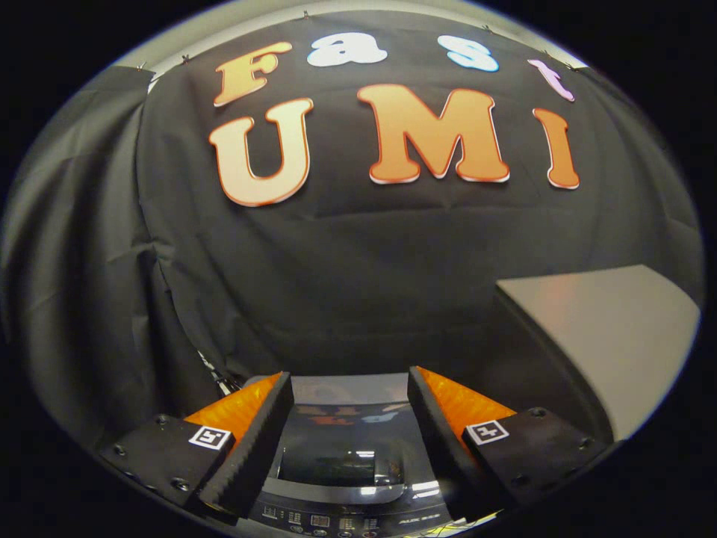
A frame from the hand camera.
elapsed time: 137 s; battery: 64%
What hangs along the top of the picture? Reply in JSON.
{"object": "colourful letters"}

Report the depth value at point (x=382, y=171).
0.55 m

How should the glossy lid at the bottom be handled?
Gently, to avoid scratching it.

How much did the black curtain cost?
Can't tell from the photo.

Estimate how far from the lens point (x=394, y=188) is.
0.57 m

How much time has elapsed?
137 s

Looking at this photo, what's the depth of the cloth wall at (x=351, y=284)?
0.67 m

